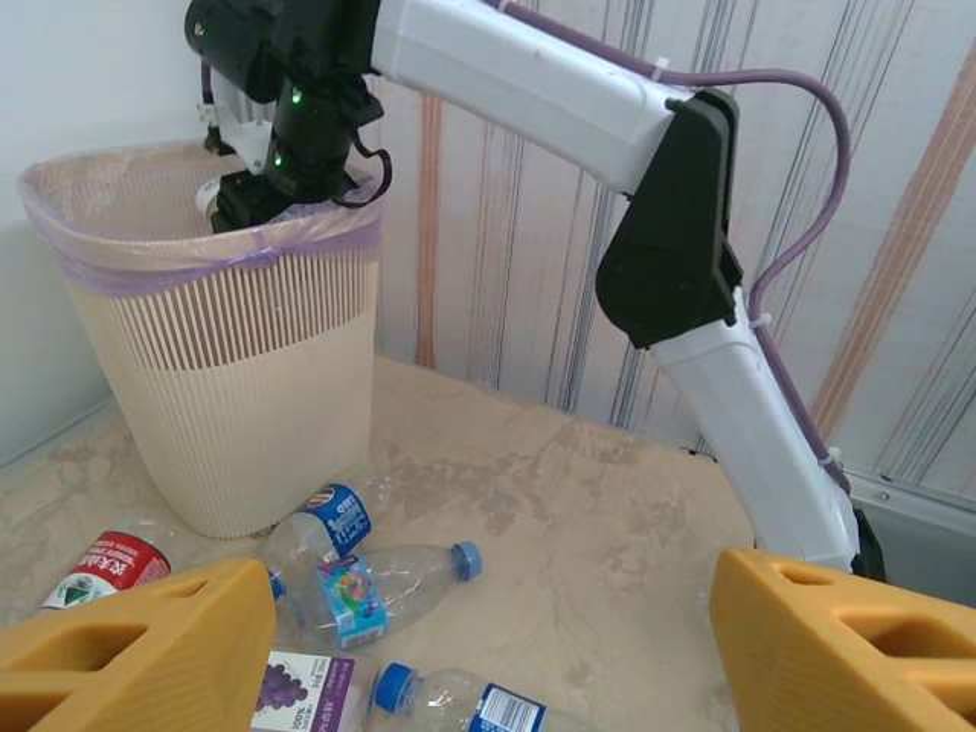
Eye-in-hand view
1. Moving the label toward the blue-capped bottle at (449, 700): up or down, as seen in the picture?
down
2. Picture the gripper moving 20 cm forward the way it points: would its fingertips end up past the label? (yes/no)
no
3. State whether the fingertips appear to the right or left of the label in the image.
right
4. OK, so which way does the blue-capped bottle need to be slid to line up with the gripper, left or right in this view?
right
